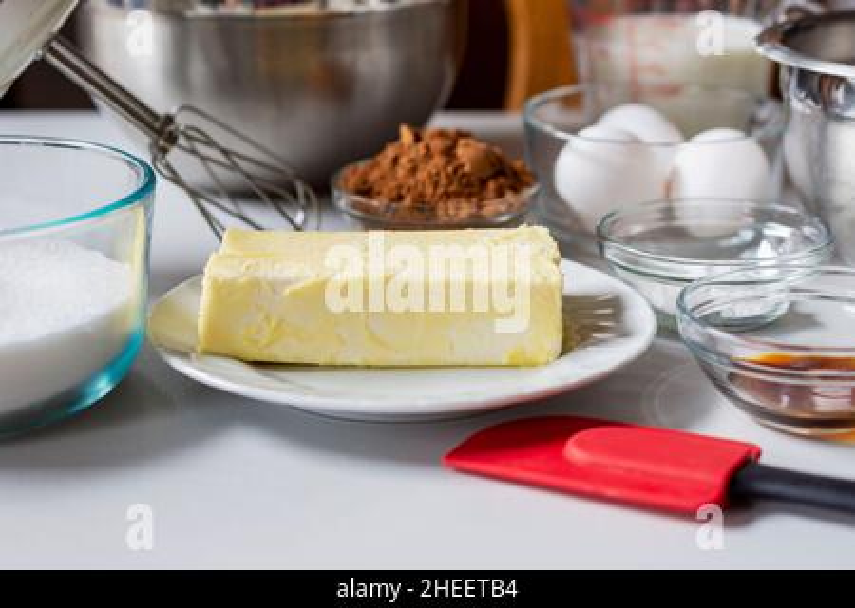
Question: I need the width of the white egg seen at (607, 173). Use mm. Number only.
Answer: 50

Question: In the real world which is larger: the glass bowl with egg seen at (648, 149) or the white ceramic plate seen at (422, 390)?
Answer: white ceramic plate

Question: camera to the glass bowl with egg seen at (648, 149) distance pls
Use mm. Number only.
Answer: 928

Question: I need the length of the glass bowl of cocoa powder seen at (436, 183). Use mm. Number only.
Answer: 86

